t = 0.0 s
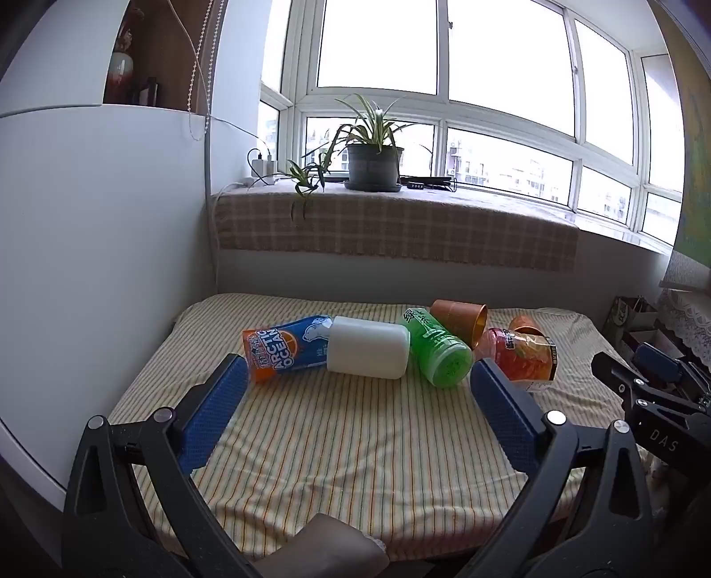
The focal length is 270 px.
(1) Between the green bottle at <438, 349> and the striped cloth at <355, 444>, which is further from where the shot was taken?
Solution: the green bottle
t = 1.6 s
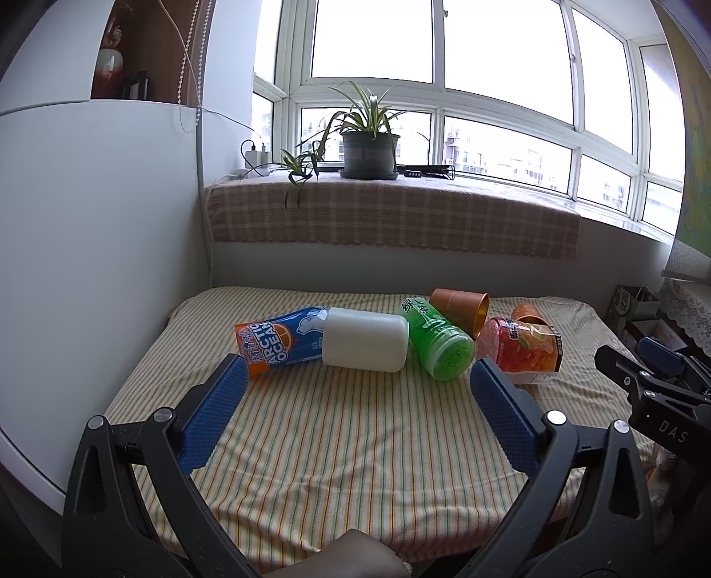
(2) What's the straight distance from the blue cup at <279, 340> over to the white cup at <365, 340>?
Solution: roughly 0.096 meters
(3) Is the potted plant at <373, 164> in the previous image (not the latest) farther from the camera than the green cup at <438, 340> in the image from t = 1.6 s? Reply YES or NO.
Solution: YES
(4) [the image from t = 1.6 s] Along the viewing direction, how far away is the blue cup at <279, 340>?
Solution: roughly 0.297 meters
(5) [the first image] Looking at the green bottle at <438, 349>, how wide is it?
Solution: roughly 0.058 meters
